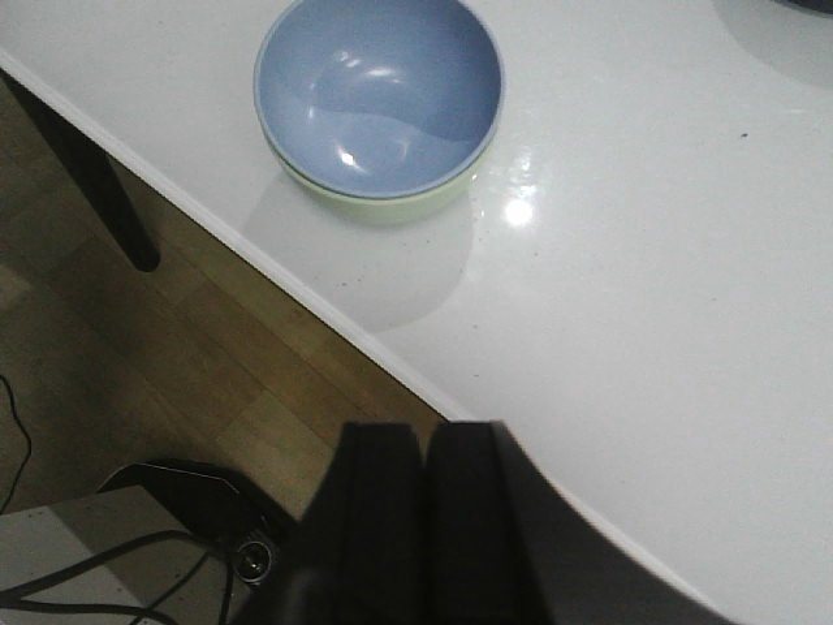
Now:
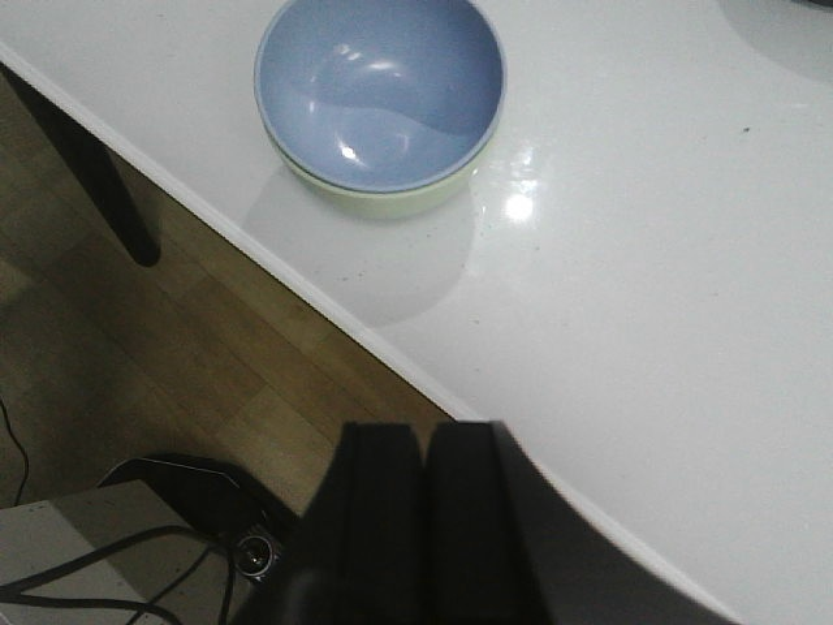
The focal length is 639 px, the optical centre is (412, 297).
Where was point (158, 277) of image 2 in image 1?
[157, 283]
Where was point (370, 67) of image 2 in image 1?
[369, 73]
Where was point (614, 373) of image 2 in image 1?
[613, 377]
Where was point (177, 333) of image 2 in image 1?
[176, 339]
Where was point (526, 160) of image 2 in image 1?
[525, 166]
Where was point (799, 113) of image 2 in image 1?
[796, 119]
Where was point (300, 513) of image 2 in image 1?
[298, 518]
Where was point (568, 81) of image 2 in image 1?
[565, 87]
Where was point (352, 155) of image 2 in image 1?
[351, 161]
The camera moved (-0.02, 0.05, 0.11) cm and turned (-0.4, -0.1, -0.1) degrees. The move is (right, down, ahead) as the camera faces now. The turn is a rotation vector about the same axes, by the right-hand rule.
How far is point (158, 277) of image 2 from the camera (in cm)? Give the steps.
In image 1: (157, 283)
Lens distortion: small
Corrected for the turn = (157, 283) rotated by (0.4, 0.1, 0.1) degrees = (158, 278)
Parallax in y = 278 − 277 = 1 px, too small to triangulate
Depth by eye ≈ 122.2 cm
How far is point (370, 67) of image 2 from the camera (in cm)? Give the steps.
In image 1: (369, 73)
Lens distortion: small
Corrected for the turn = (369, 73) rotated by (0.4, 0.1, 0.1) degrees = (370, 68)
Parallax in y = 68 − 67 = 1 px, too small to triangulate
Depth by eye ≈ 40.2 cm
